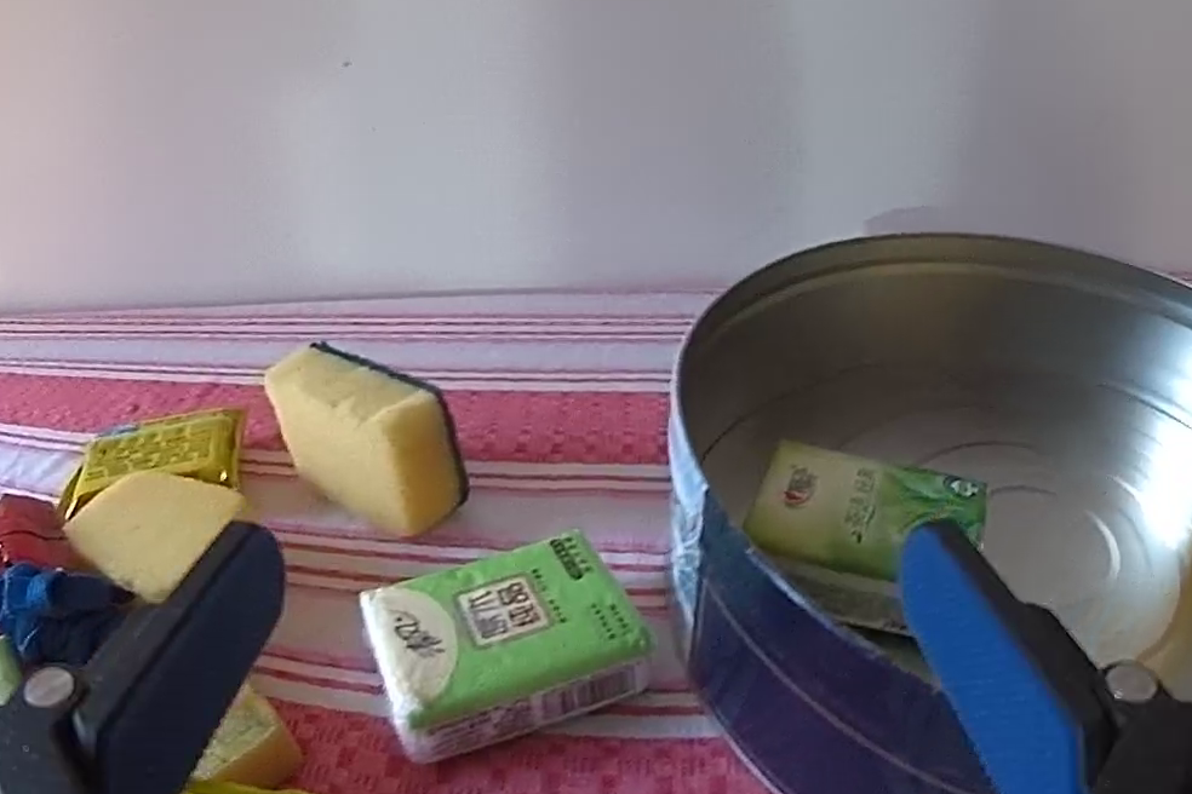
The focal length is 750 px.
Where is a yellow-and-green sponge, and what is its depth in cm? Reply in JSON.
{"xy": [370, 452], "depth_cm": 22.1}
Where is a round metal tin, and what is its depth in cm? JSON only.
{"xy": [975, 248], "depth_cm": 29.4}
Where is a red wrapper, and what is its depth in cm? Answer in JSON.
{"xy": [6, 542], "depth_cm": 17.8}
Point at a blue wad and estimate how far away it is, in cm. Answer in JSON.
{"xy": [43, 609], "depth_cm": 15.1}
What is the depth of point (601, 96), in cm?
37.3
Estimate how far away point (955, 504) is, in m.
0.192
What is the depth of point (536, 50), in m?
0.363
